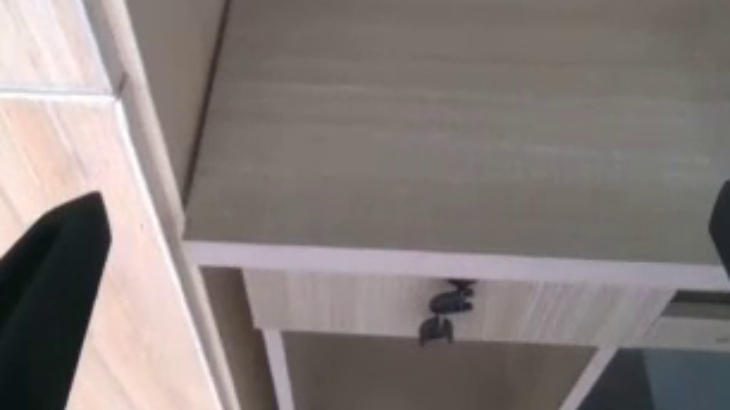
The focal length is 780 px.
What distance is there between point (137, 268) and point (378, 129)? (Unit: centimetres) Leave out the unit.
18.2
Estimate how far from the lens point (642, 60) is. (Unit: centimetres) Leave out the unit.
57.4
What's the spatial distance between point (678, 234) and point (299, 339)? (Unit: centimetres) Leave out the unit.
35.7
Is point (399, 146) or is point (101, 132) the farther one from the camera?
point (399, 146)
